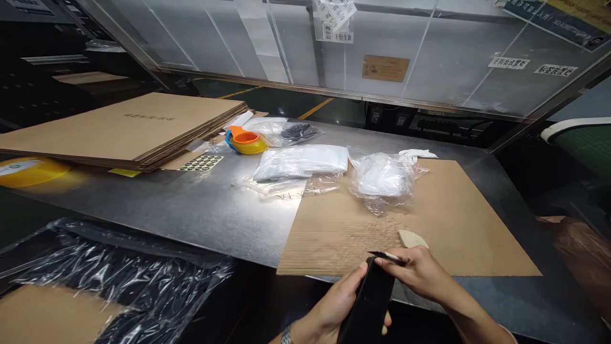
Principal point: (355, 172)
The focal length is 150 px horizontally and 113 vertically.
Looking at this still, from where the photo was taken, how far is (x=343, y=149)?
0.538m

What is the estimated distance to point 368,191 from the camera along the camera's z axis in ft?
1.352

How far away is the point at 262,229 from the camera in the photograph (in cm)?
35.4

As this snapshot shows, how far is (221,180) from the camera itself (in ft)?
1.482

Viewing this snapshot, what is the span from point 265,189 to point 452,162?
65.8 cm

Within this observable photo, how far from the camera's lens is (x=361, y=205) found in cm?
40.6

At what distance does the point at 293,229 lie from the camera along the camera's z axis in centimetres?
35.5

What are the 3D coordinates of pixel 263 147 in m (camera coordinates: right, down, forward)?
(-0.334, -0.119, 0.553)

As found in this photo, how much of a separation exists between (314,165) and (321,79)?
0.447m

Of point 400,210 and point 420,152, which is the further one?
point 420,152

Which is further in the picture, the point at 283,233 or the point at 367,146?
the point at 367,146

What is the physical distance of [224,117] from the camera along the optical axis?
2.078 feet

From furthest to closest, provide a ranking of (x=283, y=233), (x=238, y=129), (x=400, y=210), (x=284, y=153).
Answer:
(x=238, y=129), (x=284, y=153), (x=400, y=210), (x=283, y=233)

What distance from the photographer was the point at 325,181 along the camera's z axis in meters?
0.463

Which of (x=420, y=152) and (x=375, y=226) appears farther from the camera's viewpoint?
(x=420, y=152)

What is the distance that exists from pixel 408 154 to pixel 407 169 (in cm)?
13.6

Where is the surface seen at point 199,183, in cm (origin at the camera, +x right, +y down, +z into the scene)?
(-45.0, 4.7, 44.0)

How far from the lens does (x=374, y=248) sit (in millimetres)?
336

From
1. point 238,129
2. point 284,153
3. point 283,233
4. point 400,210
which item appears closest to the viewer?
point 283,233

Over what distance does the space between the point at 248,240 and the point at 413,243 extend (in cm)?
36.5

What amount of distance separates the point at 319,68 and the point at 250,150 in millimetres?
456

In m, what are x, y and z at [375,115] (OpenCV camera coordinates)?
(0.122, -0.442, 0.895)

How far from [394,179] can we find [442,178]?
21.3cm
